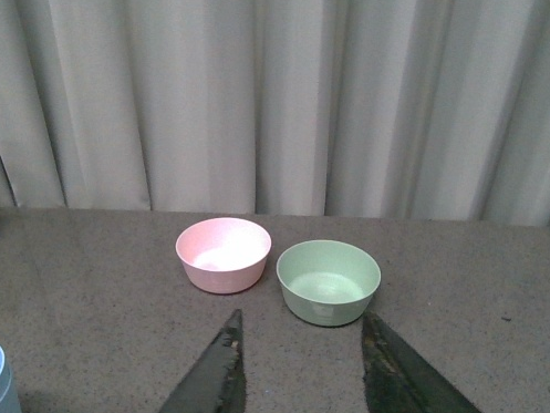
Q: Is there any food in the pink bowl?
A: No, the pink bowl is empty.
Q: Find the distance between point column 284, row 116 and the camera.
A: 65.6 centimetres
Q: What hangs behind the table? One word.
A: Curtain
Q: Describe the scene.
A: Two empty bowls, one pink and one pale green, sit close together on a dark grey surface with a light grey curtain behind them. Part of a light blue object shows at the left edge. Two dark gripper fingers reach in from the bottom.
Q: Tell me how far into the scene the pink bowl seen at column 225, row 254 sits, measured from the camera.
A: 60.5 centimetres
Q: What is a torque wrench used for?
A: It is used to tighten bolts or nuts to a set torque.
Q: Give me the difference in range between point column 449, row 131 and point column 446, row 319, the first being farther.
A: 17.2 centimetres
